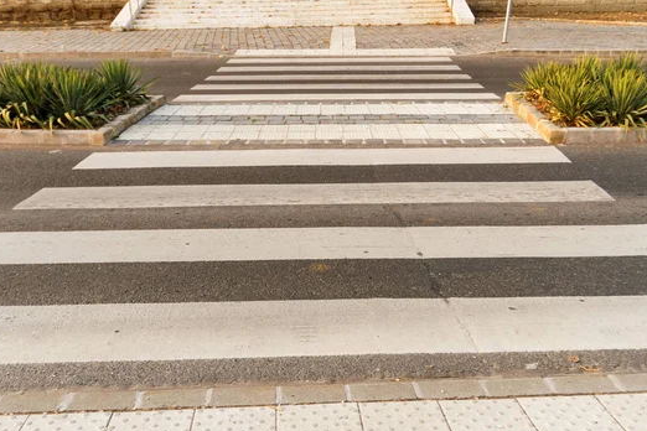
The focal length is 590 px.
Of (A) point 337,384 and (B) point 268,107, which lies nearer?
(A) point 337,384

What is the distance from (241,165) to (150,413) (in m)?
4.35

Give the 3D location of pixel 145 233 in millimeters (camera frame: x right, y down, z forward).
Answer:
(-1635, 165, 5367)

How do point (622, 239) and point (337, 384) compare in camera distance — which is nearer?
point (337, 384)

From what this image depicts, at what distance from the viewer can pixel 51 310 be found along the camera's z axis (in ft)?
13.6

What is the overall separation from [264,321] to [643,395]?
7.66 feet

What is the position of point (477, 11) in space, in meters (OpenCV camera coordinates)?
(6.02, -7.96, 23.02)

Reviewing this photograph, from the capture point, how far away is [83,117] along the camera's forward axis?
8.13 m

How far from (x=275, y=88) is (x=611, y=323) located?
8.82 meters

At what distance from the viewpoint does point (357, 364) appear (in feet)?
11.9

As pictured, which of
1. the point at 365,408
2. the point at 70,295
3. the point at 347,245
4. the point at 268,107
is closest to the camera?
the point at 365,408

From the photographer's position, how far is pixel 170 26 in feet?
66.1

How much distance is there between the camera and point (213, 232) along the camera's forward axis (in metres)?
5.39

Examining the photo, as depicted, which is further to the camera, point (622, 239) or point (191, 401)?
point (622, 239)

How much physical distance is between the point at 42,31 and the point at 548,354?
68.1 feet

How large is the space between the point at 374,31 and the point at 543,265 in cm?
1583

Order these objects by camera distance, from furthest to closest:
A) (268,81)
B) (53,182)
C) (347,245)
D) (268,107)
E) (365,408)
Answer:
(268,81)
(268,107)
(53,182)
(347,245)
(365,408)

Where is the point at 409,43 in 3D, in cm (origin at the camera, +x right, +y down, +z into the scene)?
(247, -493, 1689)

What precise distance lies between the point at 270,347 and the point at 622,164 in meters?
5.48

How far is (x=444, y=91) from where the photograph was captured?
1135 centimetres

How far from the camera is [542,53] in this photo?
50.4ft

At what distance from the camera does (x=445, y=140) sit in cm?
812

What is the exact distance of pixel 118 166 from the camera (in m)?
7.13
